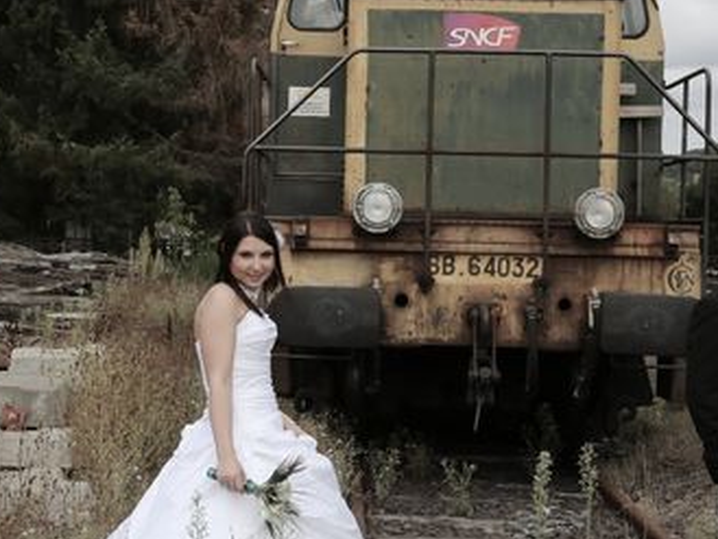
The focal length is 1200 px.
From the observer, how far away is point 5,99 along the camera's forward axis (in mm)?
18077

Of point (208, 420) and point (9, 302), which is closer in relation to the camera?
point (208, 420)

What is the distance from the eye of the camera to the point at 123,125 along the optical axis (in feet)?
62.9

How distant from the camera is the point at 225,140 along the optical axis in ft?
63.5

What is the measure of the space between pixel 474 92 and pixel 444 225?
108 cm

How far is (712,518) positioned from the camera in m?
6.07

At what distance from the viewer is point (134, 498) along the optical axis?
5.50m

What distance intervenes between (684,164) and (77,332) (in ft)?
14.7

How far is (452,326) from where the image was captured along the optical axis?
21.5ft

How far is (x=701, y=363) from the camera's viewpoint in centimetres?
392

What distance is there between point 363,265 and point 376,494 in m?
1.27

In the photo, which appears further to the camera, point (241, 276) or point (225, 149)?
point (225, 149)

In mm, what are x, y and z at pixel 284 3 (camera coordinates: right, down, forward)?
(-494, -1769, 7969)

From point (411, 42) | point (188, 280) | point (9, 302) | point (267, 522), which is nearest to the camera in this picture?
point (267, 522)

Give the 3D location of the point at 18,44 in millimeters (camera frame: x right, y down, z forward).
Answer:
(-5367, -3543, 18753)

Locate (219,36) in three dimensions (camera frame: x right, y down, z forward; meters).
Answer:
(-2.22, -3.70, 18.99)

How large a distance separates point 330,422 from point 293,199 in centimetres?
156

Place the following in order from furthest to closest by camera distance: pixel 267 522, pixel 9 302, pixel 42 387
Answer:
pixel 9 302 > pixel 42 387 > pixel 267 522

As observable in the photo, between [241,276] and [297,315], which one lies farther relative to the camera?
[297,315]

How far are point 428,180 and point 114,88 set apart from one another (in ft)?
41.5

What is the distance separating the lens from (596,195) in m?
6.48

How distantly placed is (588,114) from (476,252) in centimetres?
126

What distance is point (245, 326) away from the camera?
3.93m
